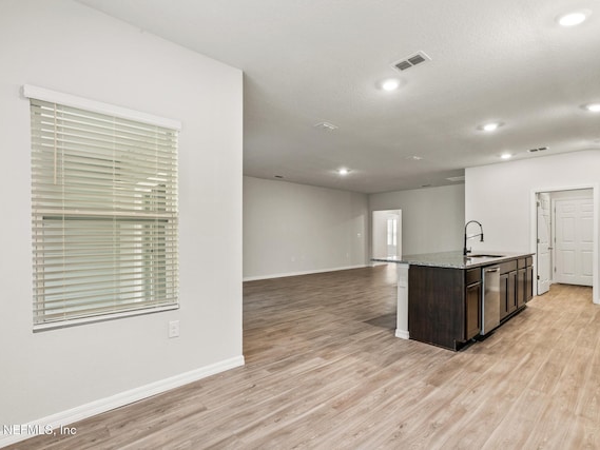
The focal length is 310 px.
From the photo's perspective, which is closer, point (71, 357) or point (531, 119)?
point (71, 357)

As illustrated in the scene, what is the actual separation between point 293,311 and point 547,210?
574cm

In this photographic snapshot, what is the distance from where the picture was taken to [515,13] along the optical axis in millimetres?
2063

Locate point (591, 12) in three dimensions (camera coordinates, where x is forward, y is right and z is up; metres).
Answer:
(2.03, 1.87, 1.37)

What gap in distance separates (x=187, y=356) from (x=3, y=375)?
3.51ft

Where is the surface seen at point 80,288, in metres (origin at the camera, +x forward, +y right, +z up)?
(2.01, -1.41, -0.41)

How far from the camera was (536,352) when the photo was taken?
3153 millimetres

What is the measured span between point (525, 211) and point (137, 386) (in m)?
6.77

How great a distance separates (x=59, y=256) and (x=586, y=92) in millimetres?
4789

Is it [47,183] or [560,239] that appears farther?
[560,239]

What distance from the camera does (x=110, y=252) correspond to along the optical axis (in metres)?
2.13

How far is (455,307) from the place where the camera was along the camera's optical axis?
10.4 feet

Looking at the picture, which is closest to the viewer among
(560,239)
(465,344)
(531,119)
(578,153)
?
(465,344)

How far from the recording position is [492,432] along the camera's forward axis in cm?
191

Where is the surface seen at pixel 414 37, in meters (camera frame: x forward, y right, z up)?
(2.32, 0.84, 1.38)

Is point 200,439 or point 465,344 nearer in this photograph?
point 200,439

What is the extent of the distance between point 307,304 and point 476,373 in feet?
9.66

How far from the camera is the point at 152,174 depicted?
91.0 inches

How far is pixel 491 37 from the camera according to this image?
232 cm

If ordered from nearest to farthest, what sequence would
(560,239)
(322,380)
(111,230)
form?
(111,230) → (322,380) → (560,239)

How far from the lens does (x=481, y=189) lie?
6624 mm

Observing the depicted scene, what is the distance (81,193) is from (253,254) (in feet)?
19.8

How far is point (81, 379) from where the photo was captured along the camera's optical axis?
2.00m
